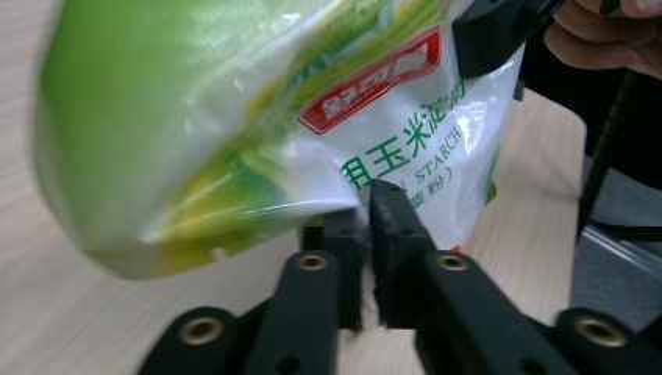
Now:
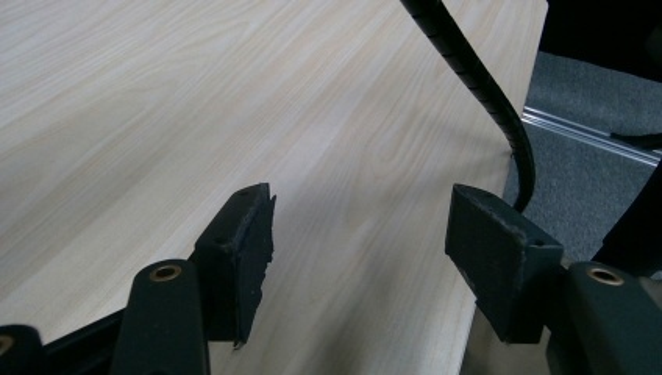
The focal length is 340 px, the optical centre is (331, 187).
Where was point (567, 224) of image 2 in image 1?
hidden
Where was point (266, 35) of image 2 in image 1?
hidden
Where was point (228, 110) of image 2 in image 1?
hidden
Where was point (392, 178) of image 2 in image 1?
hidden
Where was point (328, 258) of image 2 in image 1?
out of view
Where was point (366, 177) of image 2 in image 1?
hidden
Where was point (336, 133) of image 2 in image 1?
hidden
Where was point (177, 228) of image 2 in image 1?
hidden
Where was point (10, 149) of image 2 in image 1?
[44, 222]
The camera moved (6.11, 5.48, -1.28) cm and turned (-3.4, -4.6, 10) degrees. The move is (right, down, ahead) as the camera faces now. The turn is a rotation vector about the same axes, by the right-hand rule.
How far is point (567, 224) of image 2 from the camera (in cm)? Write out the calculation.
In image 1: hidden, so can't triangulate
Depth ≈ 94.9 cm
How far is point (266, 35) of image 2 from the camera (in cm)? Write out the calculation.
In image 1: hidden, so can't triangulate
Depth ≈ 28.5 cm
